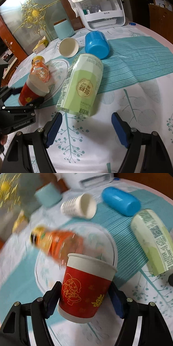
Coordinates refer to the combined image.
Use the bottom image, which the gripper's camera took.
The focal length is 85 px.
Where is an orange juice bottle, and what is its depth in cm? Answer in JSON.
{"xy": [55, 242], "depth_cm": 12.4}
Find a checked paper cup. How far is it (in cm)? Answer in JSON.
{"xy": [80, 206], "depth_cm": 16.6}
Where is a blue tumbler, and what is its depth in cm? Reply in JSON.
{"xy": [121, 202], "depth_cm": 14.7}
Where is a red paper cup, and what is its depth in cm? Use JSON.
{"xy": [84, 291], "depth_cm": 8.1}
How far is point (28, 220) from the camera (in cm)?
37.6
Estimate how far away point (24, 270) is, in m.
0.21
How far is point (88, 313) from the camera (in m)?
0.08
